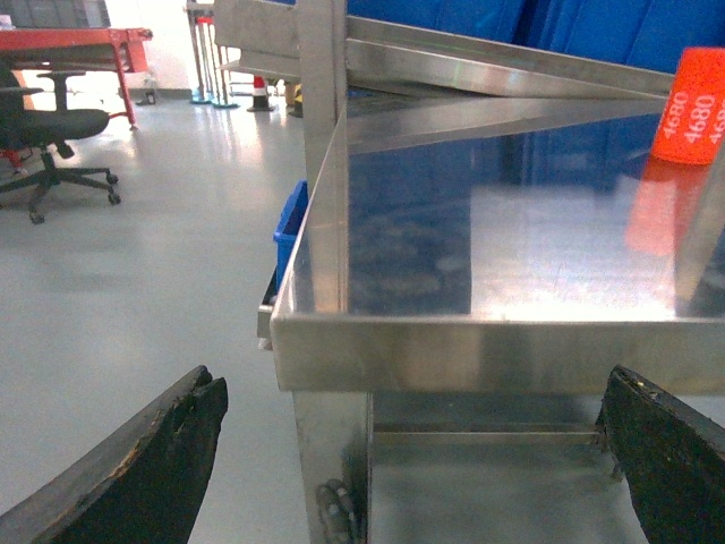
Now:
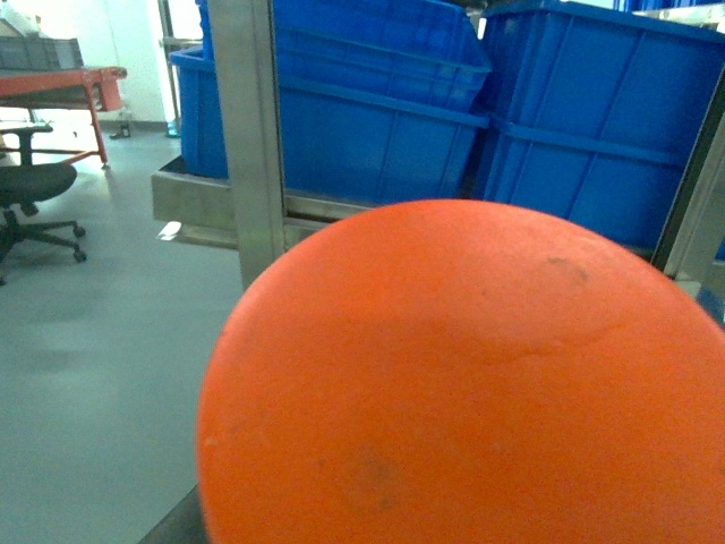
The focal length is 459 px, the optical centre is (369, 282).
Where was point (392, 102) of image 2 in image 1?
out of view
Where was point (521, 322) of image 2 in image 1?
out of view
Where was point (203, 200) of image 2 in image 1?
[265, 21]
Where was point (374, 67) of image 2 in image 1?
out of view
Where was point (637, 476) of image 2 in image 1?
out of view
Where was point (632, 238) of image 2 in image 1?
hidden
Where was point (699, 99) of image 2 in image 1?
out of view
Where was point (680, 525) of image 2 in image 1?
out of view
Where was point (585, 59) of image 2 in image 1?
out of view
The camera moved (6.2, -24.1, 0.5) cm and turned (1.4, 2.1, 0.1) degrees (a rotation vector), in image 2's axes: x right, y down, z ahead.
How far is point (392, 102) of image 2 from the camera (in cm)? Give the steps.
Same point in image 1: out of view, so can't triangulate
Depth ≈ 67.4 cm
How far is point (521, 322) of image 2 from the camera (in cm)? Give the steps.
Same point in image 1: out of view, so can't triangulate
Depth ≈ 7.2 cm
